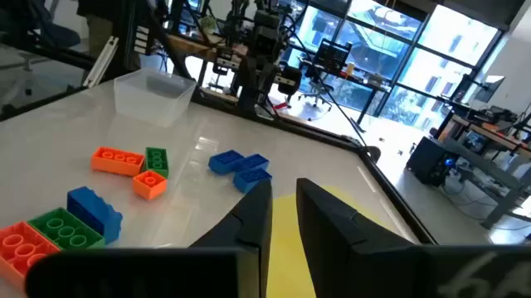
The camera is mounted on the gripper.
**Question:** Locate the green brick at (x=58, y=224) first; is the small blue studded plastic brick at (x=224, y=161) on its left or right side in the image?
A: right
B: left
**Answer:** A

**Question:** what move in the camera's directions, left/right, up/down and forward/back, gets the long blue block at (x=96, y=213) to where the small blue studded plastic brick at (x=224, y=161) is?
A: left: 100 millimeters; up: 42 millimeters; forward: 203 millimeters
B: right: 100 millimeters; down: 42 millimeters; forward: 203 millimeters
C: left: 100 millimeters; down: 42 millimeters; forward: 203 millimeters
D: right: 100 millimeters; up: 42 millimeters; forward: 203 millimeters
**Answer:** D

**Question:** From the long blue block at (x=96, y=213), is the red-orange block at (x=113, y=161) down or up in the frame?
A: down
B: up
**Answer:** B

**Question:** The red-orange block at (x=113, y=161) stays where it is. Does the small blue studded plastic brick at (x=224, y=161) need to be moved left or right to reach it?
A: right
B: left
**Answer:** B

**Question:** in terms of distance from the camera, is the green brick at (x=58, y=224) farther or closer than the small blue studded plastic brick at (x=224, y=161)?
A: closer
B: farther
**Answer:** A

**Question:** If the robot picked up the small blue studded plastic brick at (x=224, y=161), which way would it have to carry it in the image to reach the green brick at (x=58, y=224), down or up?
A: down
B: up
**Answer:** A

